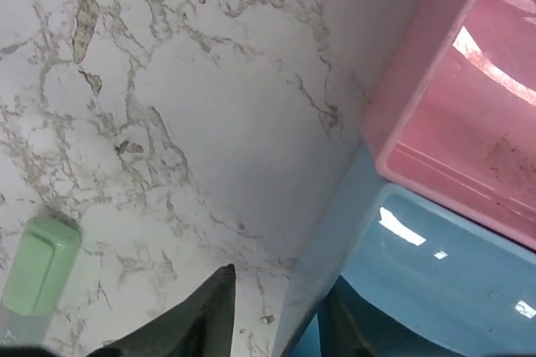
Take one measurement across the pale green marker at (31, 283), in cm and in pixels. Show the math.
Real size ≈ 2.3 cm
Opposite edges: (8, 276), (60, 293)
Apparent size = √((60 - 8)² + (293 - 276)²) = 55 px
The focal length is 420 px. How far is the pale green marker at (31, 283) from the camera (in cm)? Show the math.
Depth = focal length × real size / apparent size = 420 × 2.3 / 55 = 17.6 cm
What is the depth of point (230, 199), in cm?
18.2
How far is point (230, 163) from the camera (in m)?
0.177
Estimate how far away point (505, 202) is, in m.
0.169
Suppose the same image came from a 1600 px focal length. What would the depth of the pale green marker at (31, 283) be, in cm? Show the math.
Depth = focal length × real size / apparent size = 1600 × 2.3 / 55 = 66.9 cm
